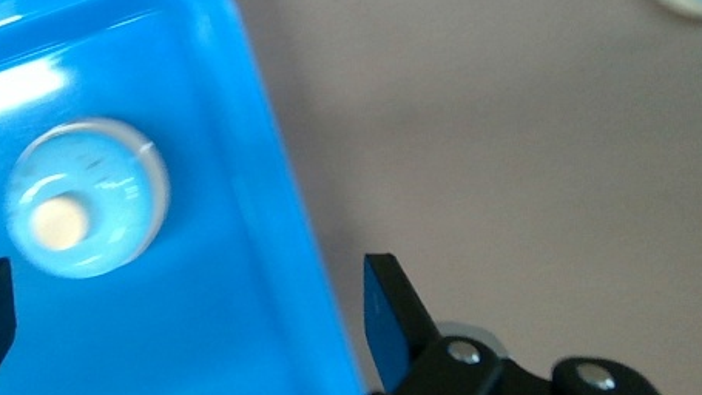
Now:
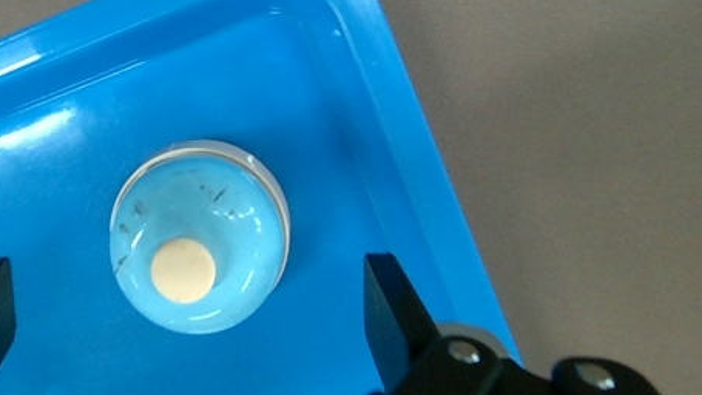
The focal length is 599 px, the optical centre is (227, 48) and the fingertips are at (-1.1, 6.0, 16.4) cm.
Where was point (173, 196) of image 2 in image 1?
[58, 162]
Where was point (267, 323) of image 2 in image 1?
[137, 276]
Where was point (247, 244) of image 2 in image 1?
[116, 207]
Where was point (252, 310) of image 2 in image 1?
[121, 263]
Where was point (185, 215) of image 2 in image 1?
[65, 178]
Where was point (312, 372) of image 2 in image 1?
[178, 321]
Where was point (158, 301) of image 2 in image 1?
[36, 247]
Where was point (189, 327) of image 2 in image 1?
[64, 272]
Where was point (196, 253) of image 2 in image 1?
[71, 210]
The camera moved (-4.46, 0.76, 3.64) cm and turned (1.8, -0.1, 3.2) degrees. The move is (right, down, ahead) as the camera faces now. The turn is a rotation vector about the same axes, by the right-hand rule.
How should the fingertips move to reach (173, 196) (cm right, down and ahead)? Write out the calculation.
In image 1: (58, 162)
Lens distortion: small
With the camera's turn undone = (58, 162) rotated by (-1.8, 0.1, -3.2) degrees = (65, 191)
Parallax in x = 65 - 173 = -108 px
Pixels from centre = 65 - 227 = -162 px
Depth = (focal length * move right - pixels from centre * move ahead) / parallax = (599 * (-4.46) - (-162) * 3.64) / (-108) = (-2671.54 - (-589.68)) / (-108) = -2081.86 / (-108) = 19.3 cm
Right of the camera = (x - centre x) * depth / focal length = (173 - 227) * 19.3 / 599 = -1.7 cm
Down from the camera = (y - centre y) * depth / focal length = (196 - 48) * 19.3 / 599 = 4.8 cm
From the fingertips = (right, down, depth) - fingertips = (-1.7, 4.8, 19.3) - (-1.1, 6.0, 16.4) = (-0.6, -1.2, 2.9) cm
Between the fingers? no
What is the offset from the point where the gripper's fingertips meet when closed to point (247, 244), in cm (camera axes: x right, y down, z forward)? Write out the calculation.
In image 1: (116, 207)
Lens distortion: small
With the camera's turn undone = (116, 207) rotated by (-1.8, 0.1, -3.2) degrees = (126, 233)
Parallax in x = 126 - 247 = -121 px
Pixels from centre = 126 - 227 = -101 px
Depth = (focal length * move right - pixels from centre * move ahead) / parallax = (599 * (-4.46) - (-101) * 3.64) / (-121) = (-2671.54 - (-367.64)) / (-121) = -2303.9 / (-121) = 19.0 cm
Right of the camera = (x - centre x) * depth / focal length = (247 - 227) * 19.0 / 599 = 0.6 cm
Down from the camera = (y - centre y) * depth / focal length = (244 - 48) * 19.0 / 599 = 6.2 cm
From the fingertips = (right, down, depth) - fingertips = (0.6, 6.2, 19.0) - (-1.1, 6.0, 16.4) = (1.7, 0.2, 2.6) cm
Between the fingers? no
